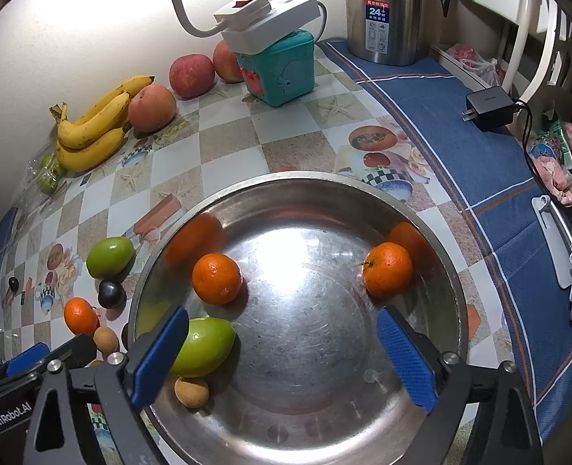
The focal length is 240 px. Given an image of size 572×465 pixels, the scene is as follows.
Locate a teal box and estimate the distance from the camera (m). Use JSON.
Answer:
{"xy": [278, 71], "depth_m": 0.226}

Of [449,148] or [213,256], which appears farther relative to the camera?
[449,148]

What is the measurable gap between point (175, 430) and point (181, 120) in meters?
0.355

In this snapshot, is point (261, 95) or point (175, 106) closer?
point (261, 95)

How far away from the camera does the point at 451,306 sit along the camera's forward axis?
125mm

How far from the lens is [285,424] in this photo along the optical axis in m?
0.132

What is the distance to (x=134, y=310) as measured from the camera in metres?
0.150

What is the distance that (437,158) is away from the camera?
210mm

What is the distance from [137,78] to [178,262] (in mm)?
320

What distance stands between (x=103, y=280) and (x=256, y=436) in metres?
0.192

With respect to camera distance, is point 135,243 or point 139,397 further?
point 135,243

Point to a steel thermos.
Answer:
(389,11)

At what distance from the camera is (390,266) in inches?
5.51

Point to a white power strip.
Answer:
[266,16]

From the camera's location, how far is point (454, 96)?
0.847 ft

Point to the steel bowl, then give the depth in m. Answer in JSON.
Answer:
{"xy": [456, 285], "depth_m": 0.126}

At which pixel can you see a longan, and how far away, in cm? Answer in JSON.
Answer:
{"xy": [191, 392], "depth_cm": 13.0}

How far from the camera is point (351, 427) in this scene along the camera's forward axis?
4.87 inches

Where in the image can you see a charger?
[487, 107]

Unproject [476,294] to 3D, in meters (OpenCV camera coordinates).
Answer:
(0.156, 0.049, 0.147)

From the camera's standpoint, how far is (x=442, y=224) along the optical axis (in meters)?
0.178

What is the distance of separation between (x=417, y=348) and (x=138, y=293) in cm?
18.0

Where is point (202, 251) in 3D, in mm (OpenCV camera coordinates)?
(-67, 15, 185)
